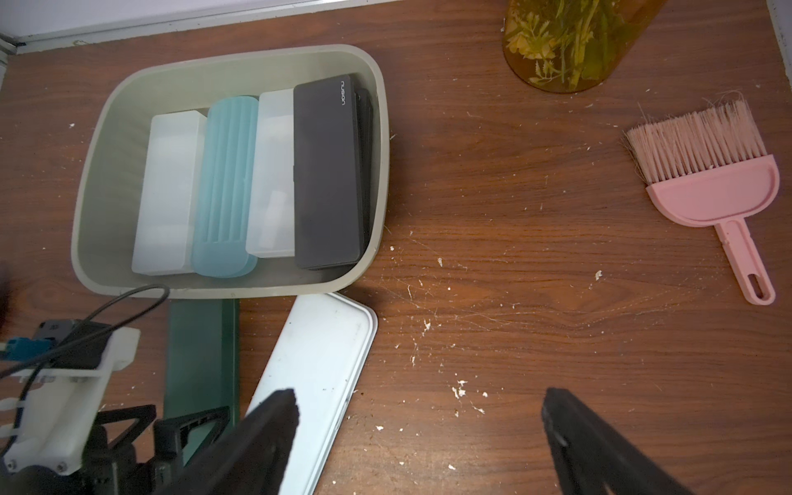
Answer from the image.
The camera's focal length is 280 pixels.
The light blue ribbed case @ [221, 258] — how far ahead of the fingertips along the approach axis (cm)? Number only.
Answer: 22
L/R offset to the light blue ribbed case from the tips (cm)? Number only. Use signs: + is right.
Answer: -22
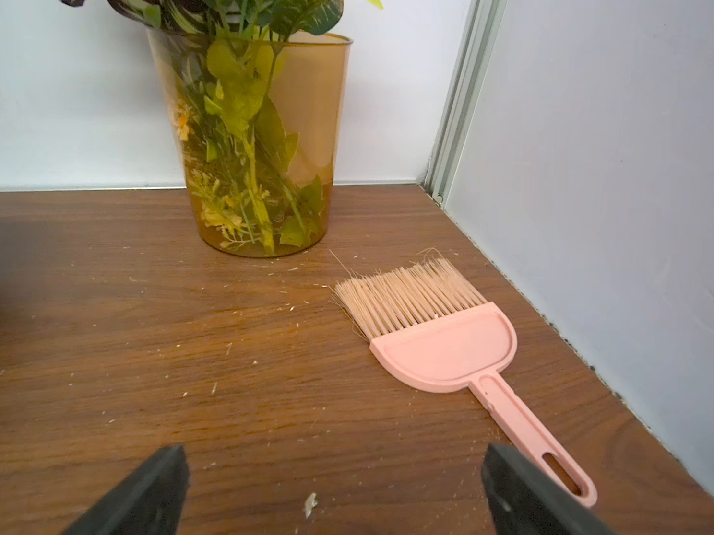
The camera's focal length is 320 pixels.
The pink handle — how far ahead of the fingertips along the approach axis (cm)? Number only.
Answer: 9
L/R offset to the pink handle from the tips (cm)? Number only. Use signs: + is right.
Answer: 12
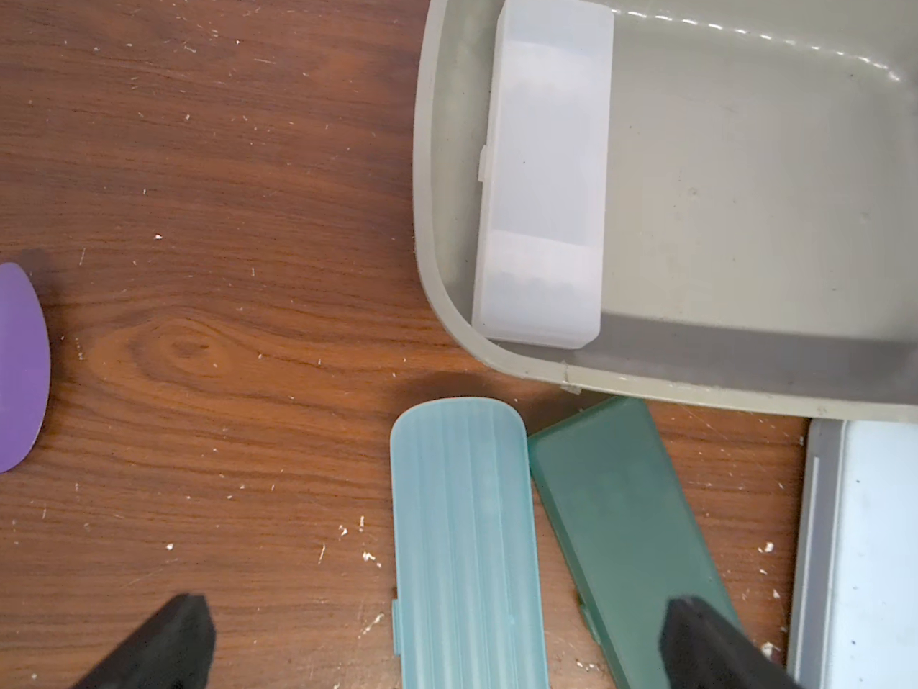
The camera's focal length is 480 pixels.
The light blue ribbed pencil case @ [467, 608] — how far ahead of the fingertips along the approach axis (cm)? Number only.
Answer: 10
